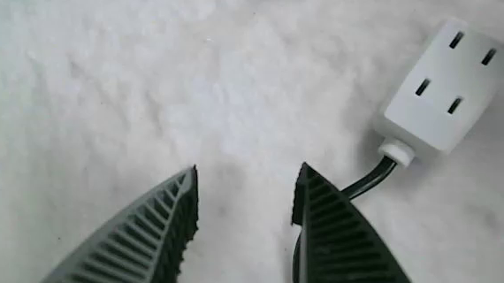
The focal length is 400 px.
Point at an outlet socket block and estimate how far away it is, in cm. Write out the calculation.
Location: (440, 90)
Opposite edges: (407, 143), (485, 36)
Span in the image = √((485 - 407)² + (143 - 36)²) = 132 px
True span ≈ 4.6 cm
Distance from the camera = focal length · true span / span in the image = 400 · 4.6 / 132 = 13.9 cm
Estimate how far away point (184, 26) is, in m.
0.19
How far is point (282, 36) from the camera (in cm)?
18.0
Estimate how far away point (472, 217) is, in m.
0.14
